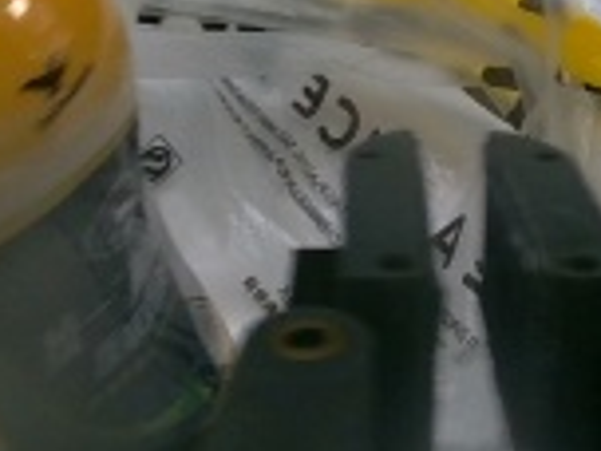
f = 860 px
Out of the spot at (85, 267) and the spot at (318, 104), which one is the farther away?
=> the spot at (318, 104)
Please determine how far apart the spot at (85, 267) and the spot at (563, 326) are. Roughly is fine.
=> 7 centimetres
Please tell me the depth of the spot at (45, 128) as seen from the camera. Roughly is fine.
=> 10 centimetres
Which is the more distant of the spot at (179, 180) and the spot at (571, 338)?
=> the spot at (179, 180)
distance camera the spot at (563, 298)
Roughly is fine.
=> 8 centimetres
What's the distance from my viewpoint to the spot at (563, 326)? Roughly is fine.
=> 8 centimetres
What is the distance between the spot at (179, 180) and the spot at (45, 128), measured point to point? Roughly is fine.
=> 14 centimetres
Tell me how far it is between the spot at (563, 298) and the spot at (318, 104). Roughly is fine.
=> 17 centimetres
